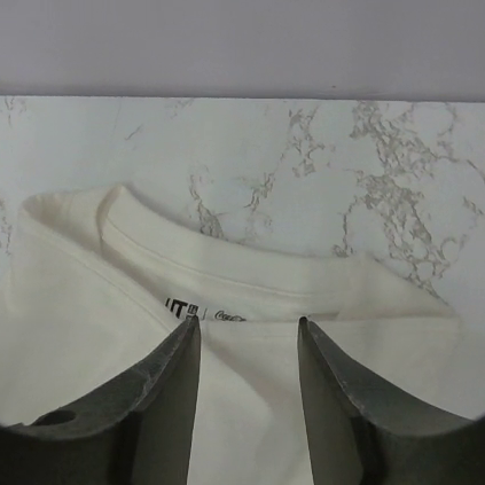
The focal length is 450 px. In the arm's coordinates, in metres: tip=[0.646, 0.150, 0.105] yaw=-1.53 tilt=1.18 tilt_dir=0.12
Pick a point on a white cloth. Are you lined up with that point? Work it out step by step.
White cloth: at (101, 279)
Spot straight below the gripper: (276, 358)
Offset right in the image ≈ -0.099 m
Offset up in the image ≈ 0.046 m
Image right, in the arm's axes = (cos(yaw), sin(yaw)) = (cos(-1.53), sin(-1.53)) = (0.041, -0.999)
Image up, in the arm's axes = (-sin(yaw), cos(yaw)) = (0.999, 0.041)
Move = offset right × image right + offset up × image up = -0.099 × (0.041, -0.999) + 0.046 × (0.999, 0.041) = (0.042, 0.101) m
Goal = tip + move = (0.646, 0.150) + (0.042, 0.101) = (0.688, 0.251) m
Length of the move = √(0.042² + 0.101²) = 0.109 m
Lined up (within 0.02 m)? 0.109 ≥ 0.02, so no
